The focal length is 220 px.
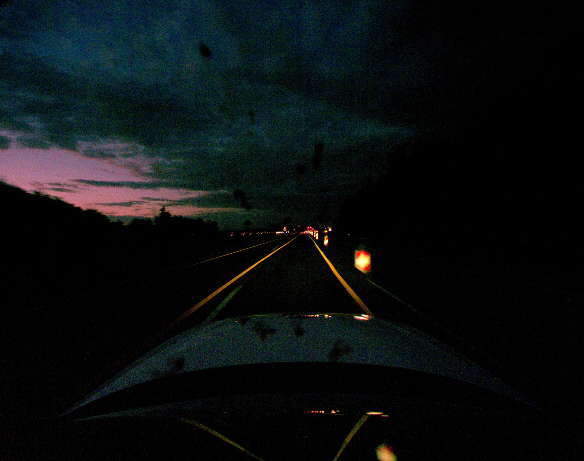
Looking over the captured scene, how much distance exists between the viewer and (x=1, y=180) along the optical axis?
39.7 metres

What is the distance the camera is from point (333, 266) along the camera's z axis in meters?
9.07

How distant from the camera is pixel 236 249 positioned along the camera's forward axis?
18.8 metres

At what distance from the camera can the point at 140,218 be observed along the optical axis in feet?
153

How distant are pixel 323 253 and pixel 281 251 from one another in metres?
3.39

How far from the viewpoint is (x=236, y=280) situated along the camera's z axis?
22.0 feet

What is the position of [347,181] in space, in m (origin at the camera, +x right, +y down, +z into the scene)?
(1.78, -1.63, 7.51)

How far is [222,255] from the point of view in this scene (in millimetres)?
14030

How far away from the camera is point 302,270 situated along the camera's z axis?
841cm

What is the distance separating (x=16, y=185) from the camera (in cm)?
4078

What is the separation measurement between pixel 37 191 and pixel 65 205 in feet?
15.5

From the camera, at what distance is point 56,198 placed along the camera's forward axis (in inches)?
1835

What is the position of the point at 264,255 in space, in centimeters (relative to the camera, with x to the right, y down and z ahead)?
(-195, 163, 1361)

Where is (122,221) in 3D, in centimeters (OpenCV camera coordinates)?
(-3302, -139, 4163)
